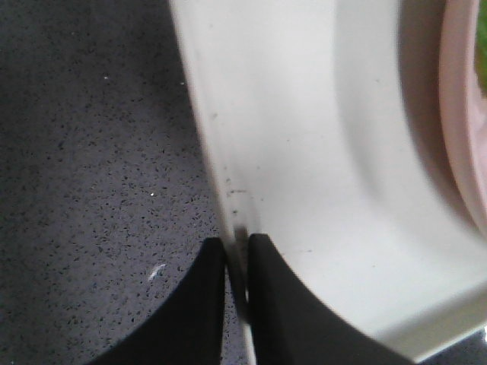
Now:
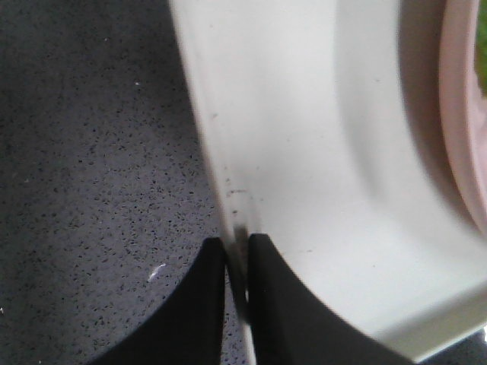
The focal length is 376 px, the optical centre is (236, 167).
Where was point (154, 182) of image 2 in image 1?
[127, 177]
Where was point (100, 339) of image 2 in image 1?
[73, 339]
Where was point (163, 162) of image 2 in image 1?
[135, 157]
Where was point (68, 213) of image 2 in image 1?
[37, 211]
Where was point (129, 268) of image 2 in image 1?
[102, 267]
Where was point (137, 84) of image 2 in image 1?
[107, 77]
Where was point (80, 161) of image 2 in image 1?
[49, 158]
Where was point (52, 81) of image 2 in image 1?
[19, 77]
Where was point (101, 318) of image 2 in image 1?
[74, 318]
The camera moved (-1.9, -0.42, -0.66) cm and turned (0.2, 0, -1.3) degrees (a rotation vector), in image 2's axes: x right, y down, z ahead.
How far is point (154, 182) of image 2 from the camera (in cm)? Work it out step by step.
In image 1: (127, 177)
Lens distortion: small
Corrected for the turn = (127, 177) rotated by (-0.2, 0, 1.3) degrees = (127, 176)
Shift in x = 127 - 154 = -27 px
Pixels from centre = 127 - 236 = -109 px
Depth = (focal length * move right - pixels from centre * move ahead) / shift = (376 * (-1.9) - (-109) * (-0.66)) / (-27) = (-714.4 - 71.94) / (-27) = -786.34 / (-27) = 29.1 cm
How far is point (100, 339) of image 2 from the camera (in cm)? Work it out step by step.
In image 1: (73, 339)
Lens distortion: small
Corrected for the turn = (73, 339) rotated by (-0.2, 0, 1.3) degrees = (69, 337)
Shift in x = 69 - 100 = -31 px
Pixels from centre = 69 - 236 = -167 px
Depth = (focal length * move right - pixels from centre * move ahead) / shift = (376 * (-1.9) - (-167) * (-0.66)) / (-31) = (-714.4 - 110.22) / (-31) = -824.62 / (-31) = 26.6 cm
